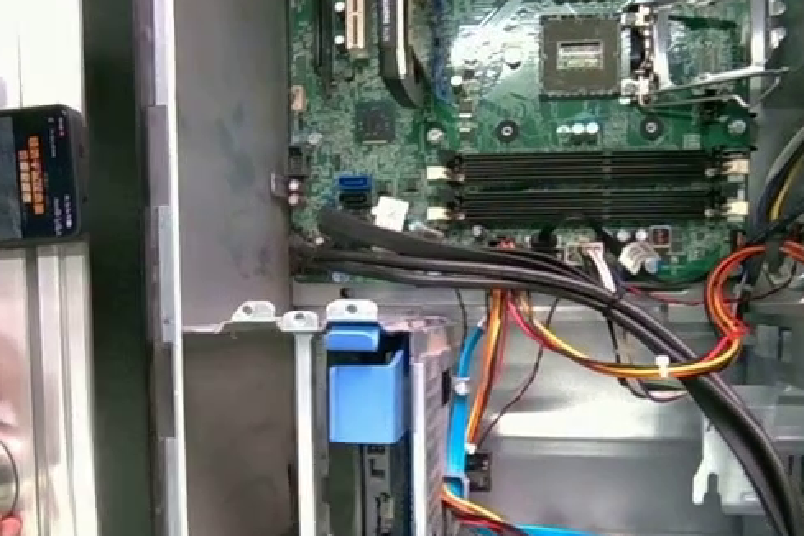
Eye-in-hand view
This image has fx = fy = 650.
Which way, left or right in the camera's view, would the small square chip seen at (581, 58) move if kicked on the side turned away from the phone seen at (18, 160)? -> left
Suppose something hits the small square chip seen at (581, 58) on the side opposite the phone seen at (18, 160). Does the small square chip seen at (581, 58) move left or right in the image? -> left
